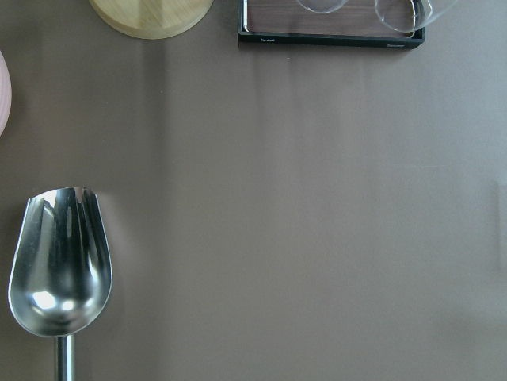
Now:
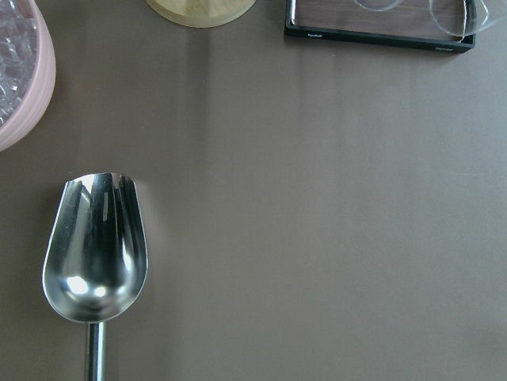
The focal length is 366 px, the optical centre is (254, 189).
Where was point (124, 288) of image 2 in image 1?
[92, 300]
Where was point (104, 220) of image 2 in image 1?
[68, 234]
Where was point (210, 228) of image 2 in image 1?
[176, 236]
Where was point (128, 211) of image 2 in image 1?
[92, 224]
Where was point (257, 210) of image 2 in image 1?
[222, 215]
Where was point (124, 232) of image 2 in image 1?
[89, 244]
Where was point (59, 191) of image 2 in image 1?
[22, 208]
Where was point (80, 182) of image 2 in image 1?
[43, 199]
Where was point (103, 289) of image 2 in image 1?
[71, 302]
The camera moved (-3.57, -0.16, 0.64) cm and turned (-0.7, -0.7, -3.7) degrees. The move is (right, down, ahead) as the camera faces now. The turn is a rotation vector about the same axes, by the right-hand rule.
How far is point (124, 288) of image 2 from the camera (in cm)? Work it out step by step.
Match in image 1: (92, 300)
Lens distortion: small
Corrected for the turn = (92, 300) rotated by (0.7, 0.7, 3.7) degrees = (91, 284)
Disparity in x = 91 - 124 = -33 px
Pixels from centre = 91 - 254 = -163 px
Depth = (focal length × move right - pixels from centre × move ahead) / disparity = (366 × (-3.57) - (-163) × 0.64) / (-33) = (-1306.62 - (-104.32)) / (-33) = -1202.3 / (-33) = 36.4 cm
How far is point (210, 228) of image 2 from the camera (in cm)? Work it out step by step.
Match in image 1: (176, 236)
Lens distortion: small
Corrected for the turn = (176, 236) rotated by (0.7, 0.7, 3.7) degrees = (178, 226)
Disparity in x = 178 - 210 = -32 px
Pixels from centre = 178 - 254 = -76 px
Depth = (focal length × move right - pixels from centre × move ahead) / disparity = (366 × (-3.57) - (-76) × 0.64) / (-32) = (-1306.62 - (-48.64)) / (-32) = -1257.98 / (-32) = 39.3 cm
